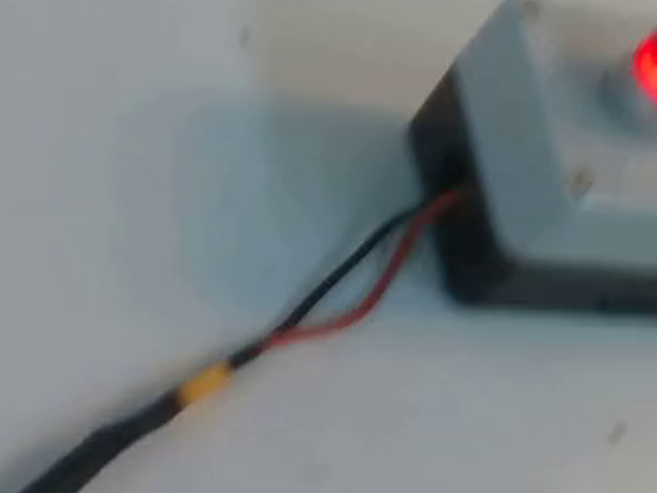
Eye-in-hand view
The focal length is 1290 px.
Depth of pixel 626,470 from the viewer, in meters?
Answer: 0.346 meters
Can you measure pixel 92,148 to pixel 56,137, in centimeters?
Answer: 1.0 centimeters
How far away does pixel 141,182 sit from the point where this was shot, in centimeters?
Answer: 35.6 centimeters
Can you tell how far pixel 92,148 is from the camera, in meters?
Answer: 0.357 meters
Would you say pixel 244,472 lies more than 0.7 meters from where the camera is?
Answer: no
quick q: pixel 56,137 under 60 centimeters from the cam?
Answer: yes
